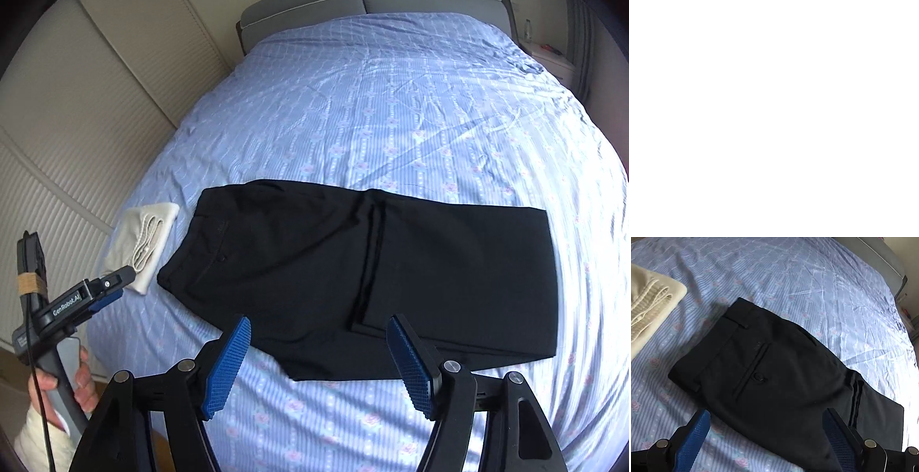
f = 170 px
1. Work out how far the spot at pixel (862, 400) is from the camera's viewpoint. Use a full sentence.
Looking through the camera, the spot at pixel (862, 400) is about 37.8 cm away.
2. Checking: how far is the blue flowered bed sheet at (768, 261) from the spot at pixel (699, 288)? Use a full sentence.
The blue flowered bed sheet at (768, 261) and the spot at pixel (699, 288) are 30.8 cm apart.
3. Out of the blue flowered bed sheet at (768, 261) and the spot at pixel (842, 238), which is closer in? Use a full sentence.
Out of the blue flowered bed sheet at (768, 261) and the spot at pixel (842, 238), closest to the camera is the blue flowered bed sheet at (768, 261).
